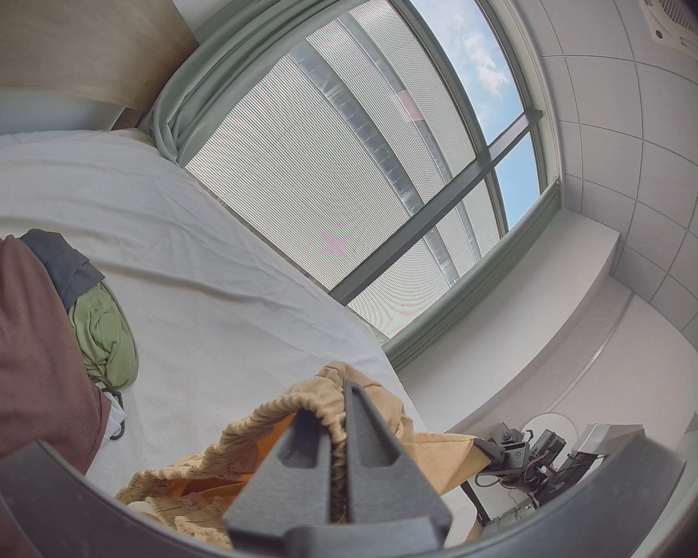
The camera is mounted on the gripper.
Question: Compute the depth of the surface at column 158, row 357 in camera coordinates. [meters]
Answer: ~0.262 m

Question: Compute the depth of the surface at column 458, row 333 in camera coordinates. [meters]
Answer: ~2.029 m

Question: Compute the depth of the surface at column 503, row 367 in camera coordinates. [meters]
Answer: ~1.620 m

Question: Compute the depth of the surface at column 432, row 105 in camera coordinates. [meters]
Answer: ~1.162 m

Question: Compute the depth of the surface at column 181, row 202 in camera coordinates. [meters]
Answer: ~0.615 m

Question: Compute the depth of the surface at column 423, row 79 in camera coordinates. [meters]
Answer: ~1.044 m

